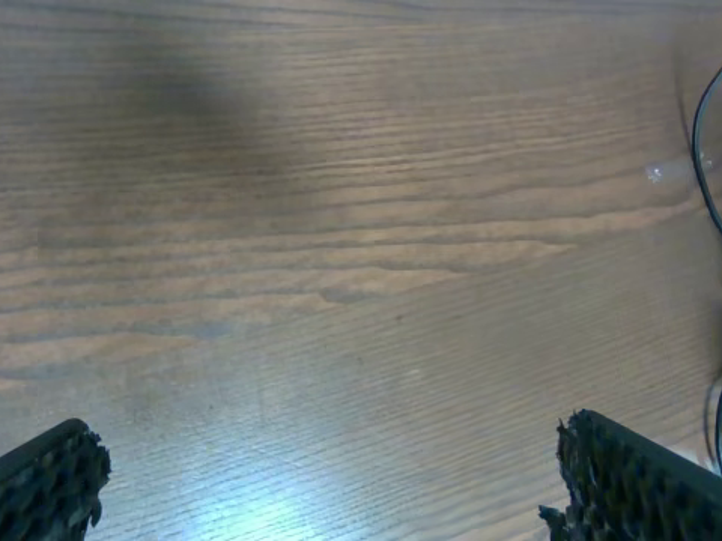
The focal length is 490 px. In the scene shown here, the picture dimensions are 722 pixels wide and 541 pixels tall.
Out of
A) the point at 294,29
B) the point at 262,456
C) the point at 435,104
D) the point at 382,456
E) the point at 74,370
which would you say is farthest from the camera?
the point at 435,104

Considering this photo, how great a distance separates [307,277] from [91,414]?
0.141 m

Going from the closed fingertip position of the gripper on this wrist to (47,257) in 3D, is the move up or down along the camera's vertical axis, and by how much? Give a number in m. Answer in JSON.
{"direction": "up", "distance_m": 0.041}

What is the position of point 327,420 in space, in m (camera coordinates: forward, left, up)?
(0.294, 0.021, -0.090)

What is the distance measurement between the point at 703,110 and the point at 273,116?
40.8 cm

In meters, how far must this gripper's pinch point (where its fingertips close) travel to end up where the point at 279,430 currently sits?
0.201

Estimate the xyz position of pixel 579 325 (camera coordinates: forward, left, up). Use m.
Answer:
(0.376, -0.163, -0.041)

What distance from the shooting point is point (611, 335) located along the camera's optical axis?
38.6 centimetres

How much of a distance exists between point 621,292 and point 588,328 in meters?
0.047

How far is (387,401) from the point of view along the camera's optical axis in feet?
1.016

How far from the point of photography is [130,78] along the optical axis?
28.0 centimetres

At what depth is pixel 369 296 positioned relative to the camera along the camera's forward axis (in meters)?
0.316

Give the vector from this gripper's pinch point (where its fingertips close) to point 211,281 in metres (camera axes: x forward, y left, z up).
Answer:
(0.185, 0.081, 0.027)

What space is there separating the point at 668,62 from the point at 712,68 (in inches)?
2.27

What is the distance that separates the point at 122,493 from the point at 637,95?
19.41 inches

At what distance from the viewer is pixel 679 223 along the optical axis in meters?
0.433

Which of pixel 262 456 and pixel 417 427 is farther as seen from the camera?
pixel 417 427

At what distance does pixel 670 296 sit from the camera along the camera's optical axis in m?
0.416

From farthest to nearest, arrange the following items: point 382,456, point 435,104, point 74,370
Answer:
point 435,104 → point 382,456 → point 74,370

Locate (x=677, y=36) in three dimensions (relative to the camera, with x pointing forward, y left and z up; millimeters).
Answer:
(472, -295, 219)

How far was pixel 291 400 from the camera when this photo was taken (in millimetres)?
287

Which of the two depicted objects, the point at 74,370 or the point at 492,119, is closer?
the point at 74,370

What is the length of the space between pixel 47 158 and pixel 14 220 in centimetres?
3.8

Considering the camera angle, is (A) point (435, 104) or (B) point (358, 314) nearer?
(B) point (358, 314)

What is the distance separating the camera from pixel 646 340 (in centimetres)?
39.9

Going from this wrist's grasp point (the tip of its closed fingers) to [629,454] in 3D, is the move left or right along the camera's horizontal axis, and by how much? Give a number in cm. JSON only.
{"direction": "right", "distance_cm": 4.8}

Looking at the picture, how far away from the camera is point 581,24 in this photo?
1.403 feet
